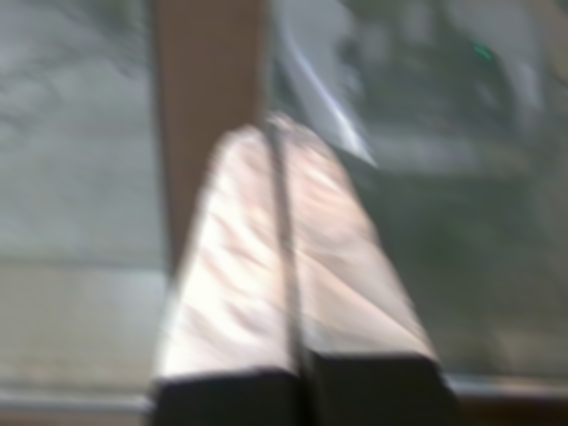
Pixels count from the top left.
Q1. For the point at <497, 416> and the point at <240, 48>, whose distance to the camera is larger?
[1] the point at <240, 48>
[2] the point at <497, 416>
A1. [2] the point at <497, 416>

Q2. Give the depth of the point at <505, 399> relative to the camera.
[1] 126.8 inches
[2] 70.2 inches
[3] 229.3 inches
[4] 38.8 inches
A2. [4] 38.8 inches

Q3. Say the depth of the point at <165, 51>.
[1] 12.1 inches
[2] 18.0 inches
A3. [2] 18.0 inches

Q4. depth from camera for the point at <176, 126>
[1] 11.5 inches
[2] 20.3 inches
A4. [2] 20.3 inches

